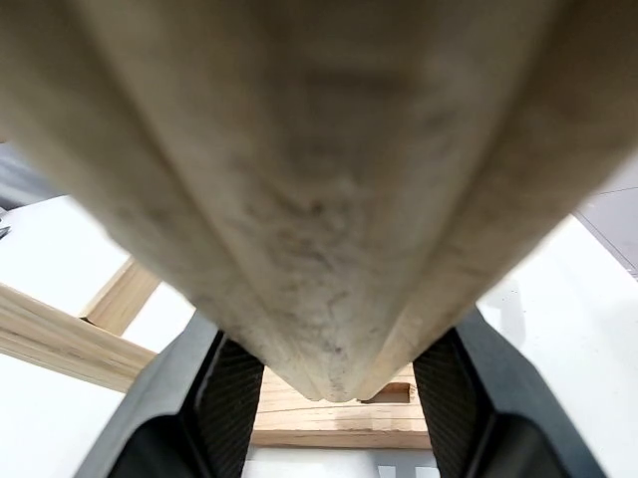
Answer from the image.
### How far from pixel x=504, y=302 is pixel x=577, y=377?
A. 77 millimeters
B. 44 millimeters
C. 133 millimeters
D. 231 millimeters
A.

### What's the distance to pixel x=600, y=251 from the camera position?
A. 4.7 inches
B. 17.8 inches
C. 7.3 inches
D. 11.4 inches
D.

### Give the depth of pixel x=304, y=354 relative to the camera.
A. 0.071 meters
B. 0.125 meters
A.

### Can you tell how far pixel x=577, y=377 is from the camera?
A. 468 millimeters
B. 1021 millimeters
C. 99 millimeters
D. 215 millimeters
D.

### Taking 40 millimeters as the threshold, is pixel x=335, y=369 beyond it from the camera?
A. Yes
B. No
A.

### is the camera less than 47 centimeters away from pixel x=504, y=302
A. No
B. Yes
B.

